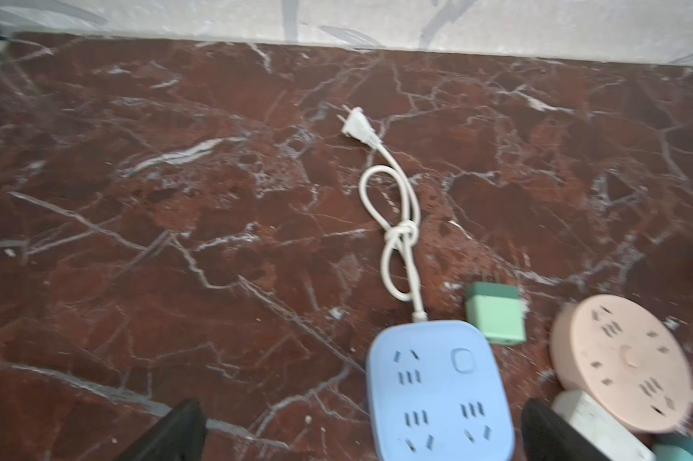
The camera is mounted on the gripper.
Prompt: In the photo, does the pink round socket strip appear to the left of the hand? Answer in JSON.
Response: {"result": false}

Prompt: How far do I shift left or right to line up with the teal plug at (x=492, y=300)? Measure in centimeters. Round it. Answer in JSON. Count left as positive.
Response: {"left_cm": -11}

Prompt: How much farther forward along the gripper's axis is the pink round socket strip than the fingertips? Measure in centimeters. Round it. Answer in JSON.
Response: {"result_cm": 13}

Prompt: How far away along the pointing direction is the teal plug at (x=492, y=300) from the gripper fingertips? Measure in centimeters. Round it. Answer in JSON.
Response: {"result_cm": 16}

